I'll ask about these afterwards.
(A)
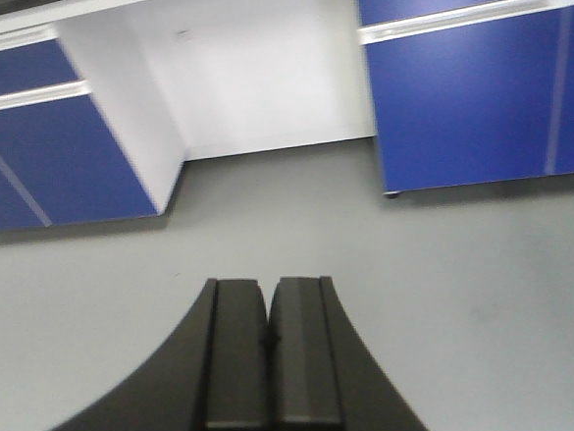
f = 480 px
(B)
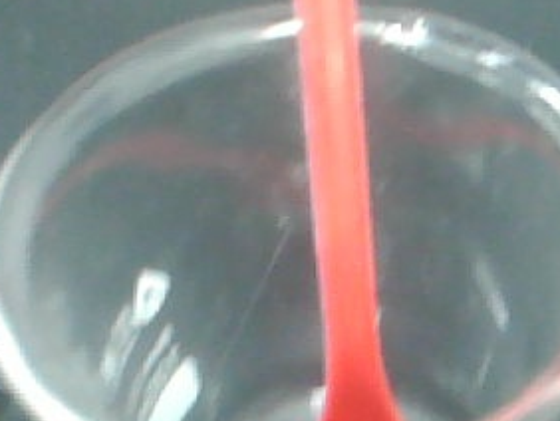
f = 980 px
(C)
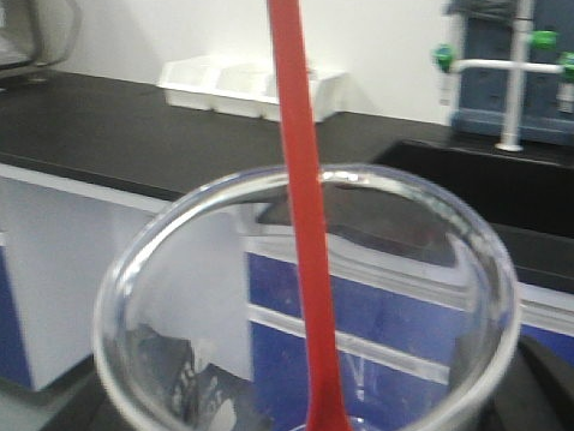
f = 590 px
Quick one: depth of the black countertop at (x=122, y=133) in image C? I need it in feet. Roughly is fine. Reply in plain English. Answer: 5 ft, roughly.
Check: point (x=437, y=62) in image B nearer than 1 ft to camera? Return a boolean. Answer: True
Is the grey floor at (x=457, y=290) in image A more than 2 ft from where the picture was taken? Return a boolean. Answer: True
